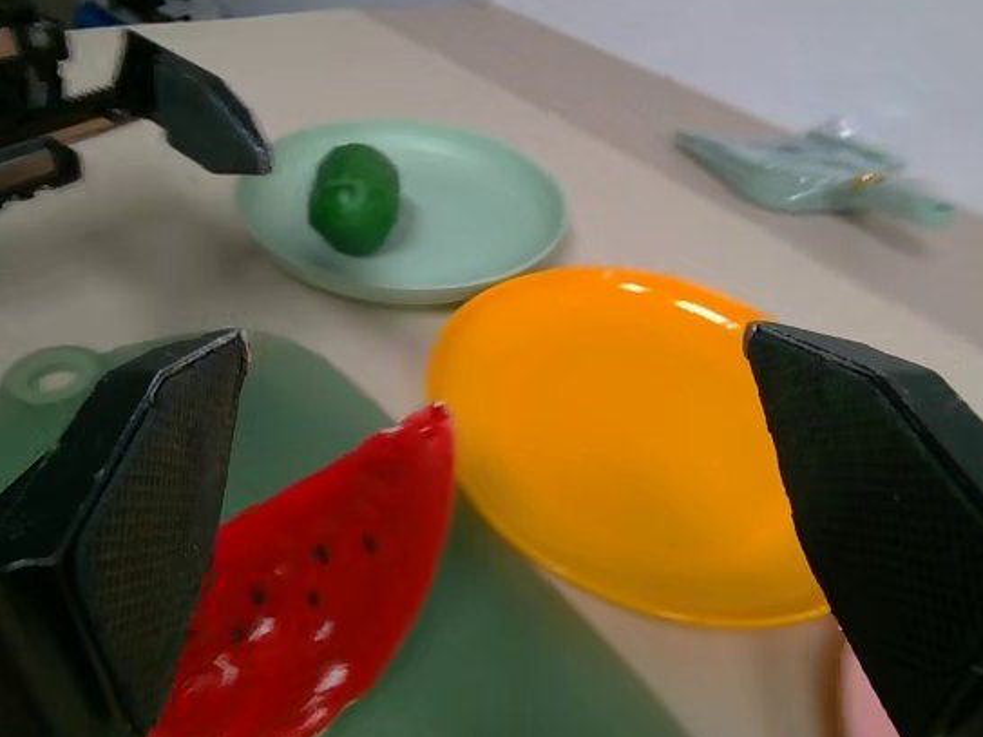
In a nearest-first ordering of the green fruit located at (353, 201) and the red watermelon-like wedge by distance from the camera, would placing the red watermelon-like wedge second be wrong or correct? wrong
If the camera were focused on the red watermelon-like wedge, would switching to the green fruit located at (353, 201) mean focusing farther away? yes
